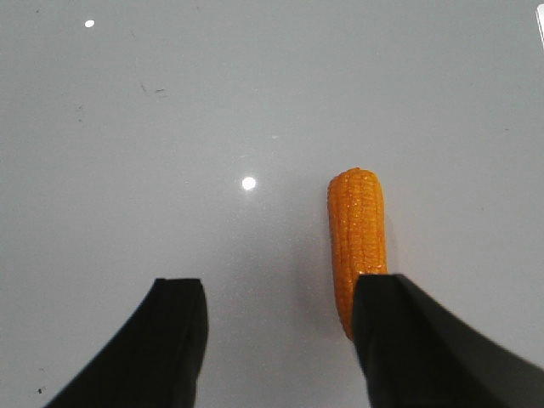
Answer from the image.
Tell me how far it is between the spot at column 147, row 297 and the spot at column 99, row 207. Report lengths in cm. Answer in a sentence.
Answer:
Measured in 3D, the distance from the spot at column 147, row 297 to the spot at column 99, row 207 is 33.6 centimeters.
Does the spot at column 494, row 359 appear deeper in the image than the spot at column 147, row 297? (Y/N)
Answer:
N.
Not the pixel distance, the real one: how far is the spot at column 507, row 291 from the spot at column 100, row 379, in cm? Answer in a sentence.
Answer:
The spot at column 507, row 291 and the spot at column 100, row 379 are 31.8 centimeters apart.
